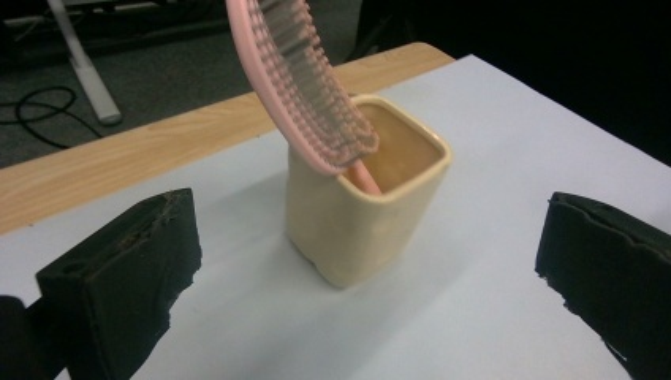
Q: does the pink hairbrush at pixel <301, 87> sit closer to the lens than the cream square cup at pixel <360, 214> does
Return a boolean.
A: True
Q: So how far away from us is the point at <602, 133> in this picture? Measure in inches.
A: The point at <602, 133> sits about 17.9 in away.
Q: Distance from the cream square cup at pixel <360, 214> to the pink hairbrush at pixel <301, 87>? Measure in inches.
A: About 2.9 in apart.
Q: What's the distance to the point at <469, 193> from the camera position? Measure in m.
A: Roughly 0.348 m.
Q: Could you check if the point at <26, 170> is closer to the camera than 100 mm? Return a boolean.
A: False
